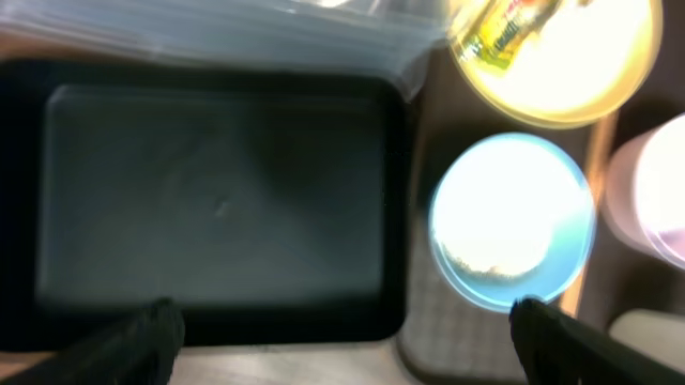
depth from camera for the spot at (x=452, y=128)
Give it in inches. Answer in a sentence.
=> Along the camera's viewing axis, the spot at (x=452, y=128) is 11.3 in out.
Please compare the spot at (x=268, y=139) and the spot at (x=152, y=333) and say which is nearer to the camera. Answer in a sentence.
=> Out of the spot at (x=268, y=139) and the spot at (x=152, y=333), closest to the camera is the spot at (x=152, y=333).
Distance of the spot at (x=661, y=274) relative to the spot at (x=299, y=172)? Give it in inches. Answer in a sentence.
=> The straight-line distance between the spot at (x=299, y=172) and the spot at (x=661, y=274) is 13.0 in.
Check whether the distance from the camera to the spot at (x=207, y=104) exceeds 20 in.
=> no
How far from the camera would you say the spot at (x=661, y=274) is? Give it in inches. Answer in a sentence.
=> The spot at (x=661, y=274) appears at a camera distance of 12.0 in.
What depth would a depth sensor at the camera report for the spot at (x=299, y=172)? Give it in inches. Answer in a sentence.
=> The estimated depth of the spot at (x=299, y=172) from the camera is 10.6 in.
